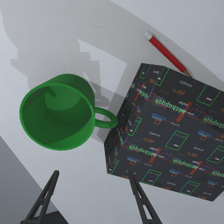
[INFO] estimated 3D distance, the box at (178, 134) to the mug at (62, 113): 187 mm
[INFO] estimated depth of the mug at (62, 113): 237 mm
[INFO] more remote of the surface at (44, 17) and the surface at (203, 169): the surface at (203, 169)
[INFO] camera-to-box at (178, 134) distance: 191 mm
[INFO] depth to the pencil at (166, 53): 217 mm
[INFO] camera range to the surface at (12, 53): 193 mm
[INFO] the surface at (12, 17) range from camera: 178 mm
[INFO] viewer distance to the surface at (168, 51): 217 mm
